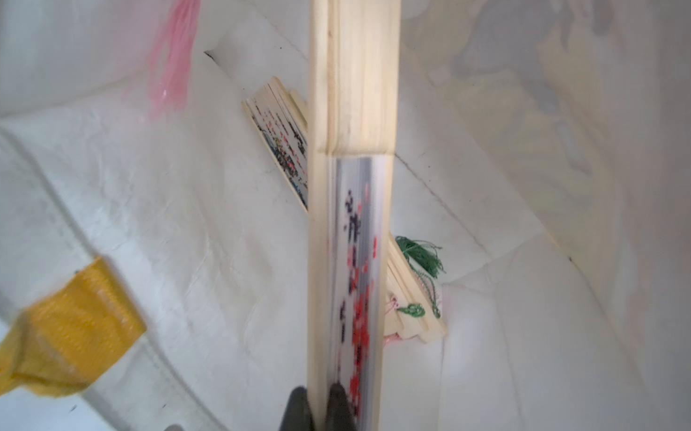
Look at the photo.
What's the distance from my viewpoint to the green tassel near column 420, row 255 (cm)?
29.4 cm.
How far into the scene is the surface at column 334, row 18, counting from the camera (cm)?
7.1 cm.
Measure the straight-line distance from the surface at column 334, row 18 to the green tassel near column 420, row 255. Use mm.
246 mm.
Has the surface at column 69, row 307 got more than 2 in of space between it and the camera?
Yes.
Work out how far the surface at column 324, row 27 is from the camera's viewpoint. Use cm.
7.0 cm.
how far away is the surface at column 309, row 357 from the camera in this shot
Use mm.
79 mm.
